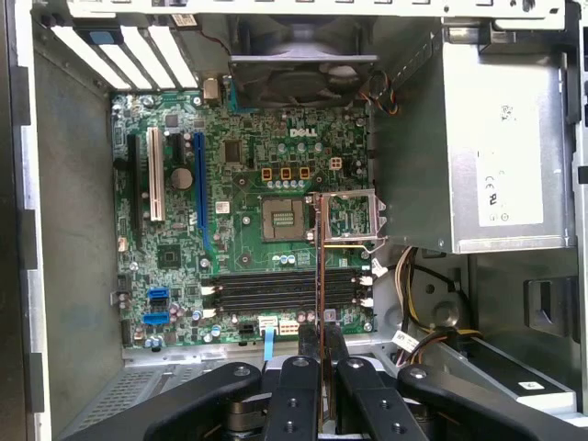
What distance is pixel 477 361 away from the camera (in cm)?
28.4

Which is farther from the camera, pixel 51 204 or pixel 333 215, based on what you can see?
pixel 333 215

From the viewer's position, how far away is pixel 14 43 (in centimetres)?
18.9

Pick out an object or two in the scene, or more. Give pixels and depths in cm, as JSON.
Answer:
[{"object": "motherboard", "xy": [248, 184], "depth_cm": 35.1}]

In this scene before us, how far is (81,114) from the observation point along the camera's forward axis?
293 millimetres

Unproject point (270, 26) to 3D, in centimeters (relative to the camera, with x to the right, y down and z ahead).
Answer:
(-1.4, -11.6, 21.0)

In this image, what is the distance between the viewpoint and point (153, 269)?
1.132 feet

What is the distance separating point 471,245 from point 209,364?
266 millimetres

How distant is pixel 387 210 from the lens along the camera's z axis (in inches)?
13.18

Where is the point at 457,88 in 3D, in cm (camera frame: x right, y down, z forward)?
(10.0, -8.3, 22.0)

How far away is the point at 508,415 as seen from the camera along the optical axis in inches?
3.35

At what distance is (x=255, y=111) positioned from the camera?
13.90 inches

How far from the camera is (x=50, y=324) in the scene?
23.9 centimetres

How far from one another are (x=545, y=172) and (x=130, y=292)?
0.35 metres

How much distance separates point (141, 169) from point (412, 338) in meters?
0.30

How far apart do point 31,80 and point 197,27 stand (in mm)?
95

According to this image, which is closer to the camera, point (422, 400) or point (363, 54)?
point (422, 400)

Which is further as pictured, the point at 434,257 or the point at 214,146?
the point at 434,257
